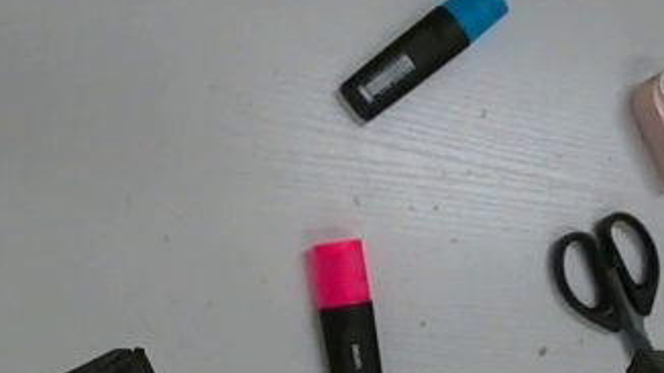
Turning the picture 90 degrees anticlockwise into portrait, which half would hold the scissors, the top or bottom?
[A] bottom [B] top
B

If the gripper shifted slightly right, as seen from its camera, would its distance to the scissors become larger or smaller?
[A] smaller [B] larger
A

